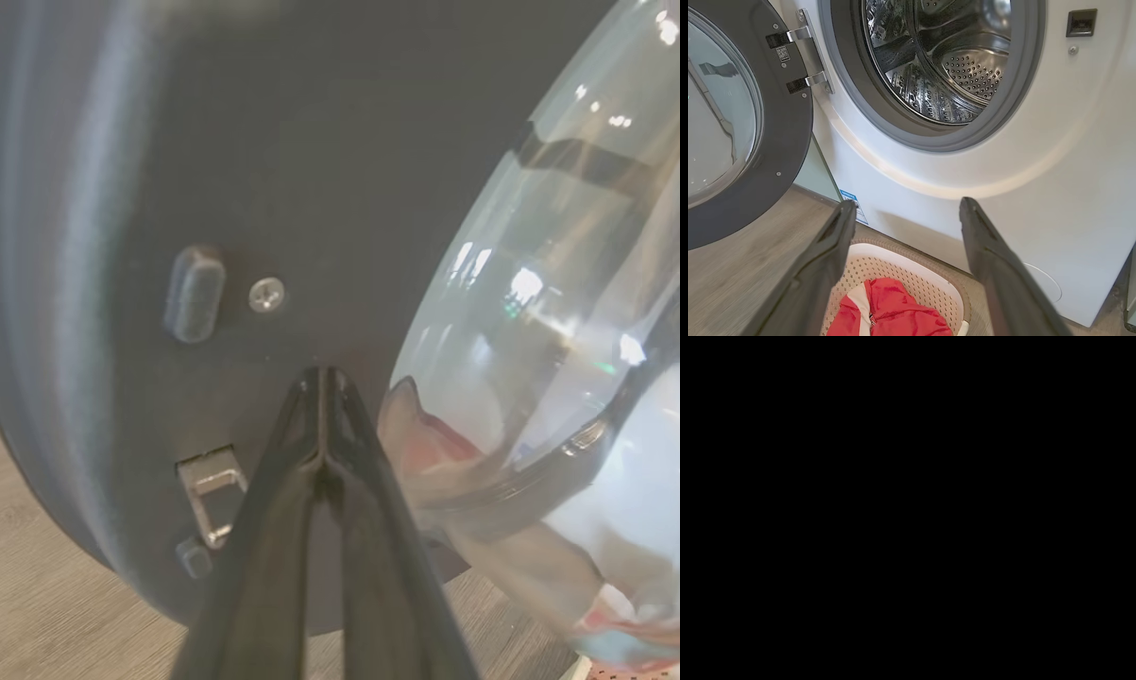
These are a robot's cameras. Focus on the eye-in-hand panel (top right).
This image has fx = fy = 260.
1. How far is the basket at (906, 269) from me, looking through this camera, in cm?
49.4 cm.
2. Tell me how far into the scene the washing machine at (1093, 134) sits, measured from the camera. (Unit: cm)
25.6 cm.
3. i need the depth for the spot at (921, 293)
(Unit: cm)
49.7 cm.
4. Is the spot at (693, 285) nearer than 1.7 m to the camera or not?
Yes.
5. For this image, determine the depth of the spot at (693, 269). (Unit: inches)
29.6 in.
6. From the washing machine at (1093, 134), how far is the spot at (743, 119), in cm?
48.3 cm.
